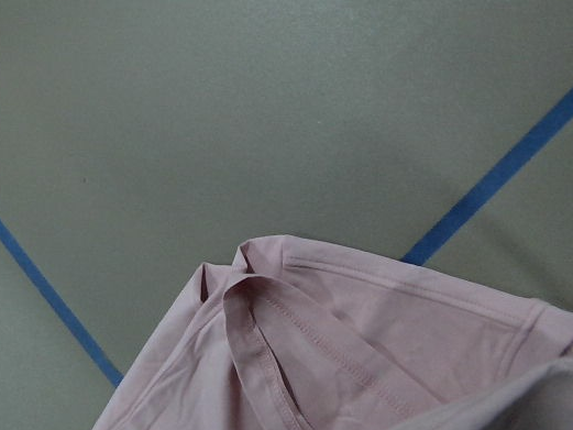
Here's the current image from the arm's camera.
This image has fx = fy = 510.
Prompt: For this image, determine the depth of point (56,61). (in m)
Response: Around 0.345 metres

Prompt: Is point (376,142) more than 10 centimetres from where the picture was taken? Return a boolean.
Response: True

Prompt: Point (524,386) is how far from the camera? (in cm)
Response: Around 21.6 centimetres

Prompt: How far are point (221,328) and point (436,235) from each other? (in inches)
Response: Around 5.1 inches

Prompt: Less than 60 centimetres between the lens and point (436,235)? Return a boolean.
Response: True

